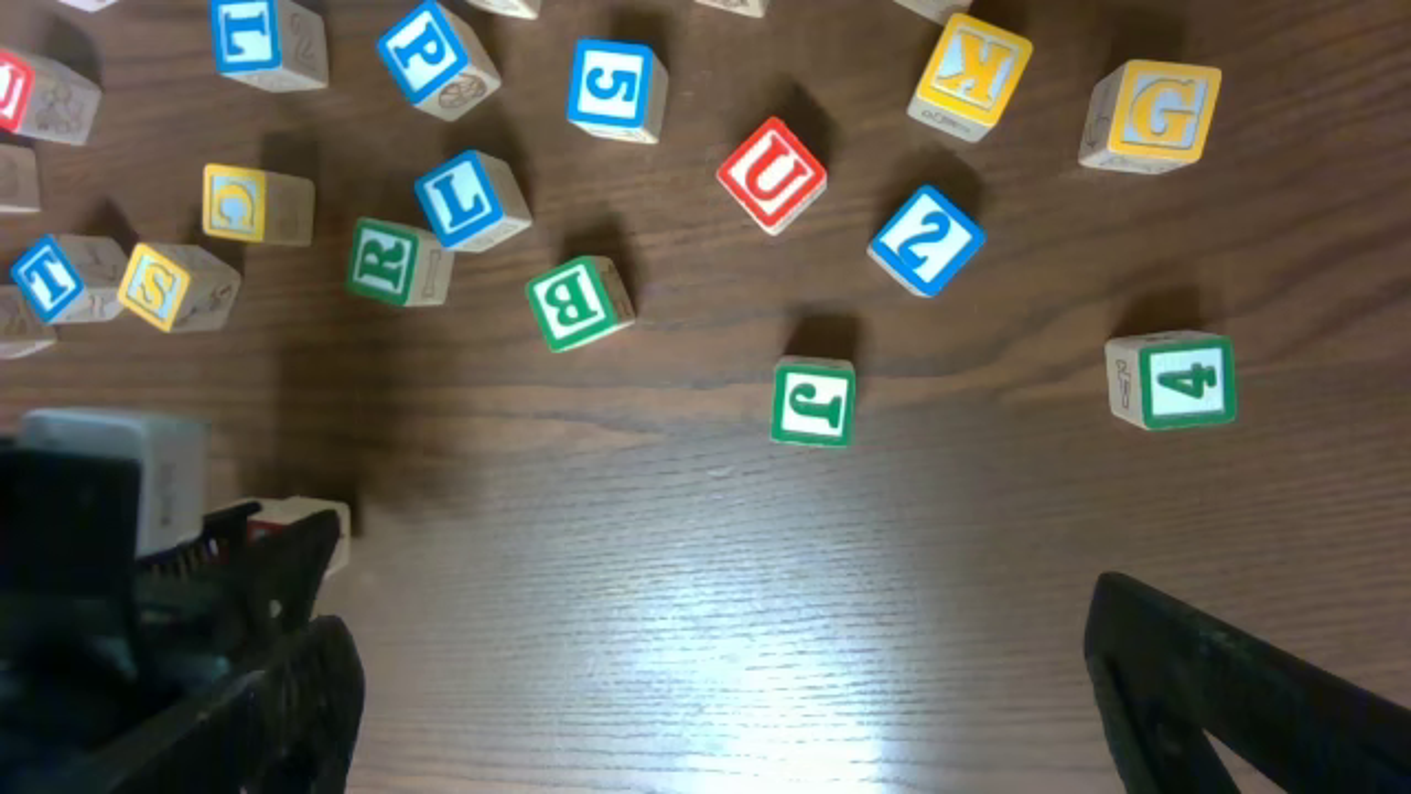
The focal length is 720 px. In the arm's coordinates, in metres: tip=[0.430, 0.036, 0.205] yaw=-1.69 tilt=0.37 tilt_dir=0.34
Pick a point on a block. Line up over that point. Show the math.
Block: pixel (1154, 100)
Where the gripper would land: (781, 438)
Gap right in the image ~ 0.122 m
Gap up in the image ~ 0.118 m
Image right, in the arm's axes = (cos(yaw), sin(yaw)) = (cos(-1.69), sin(-1.69)) = (-0.119, -0.993)
Image up, in the arm's axes = (-sin(yaw), cos(yaw)) = (0.993, -0.119)
Move = gap right * image right + gap up * image up = 0.122 * (-0.119, -0.993) + 0.118 * (0.993, -0.119) = (0.103, -0.135) m
Goal = tip + move = (0.430, 0.036) + (0.103, -0.135) = (0.533, -0.099) m
Distance to move = sqrt(0.103**2 + (-0.135)**2) = 0.170 m
Lined up before the move (within 0.02 m)? 0.170 >= 0.02, so no
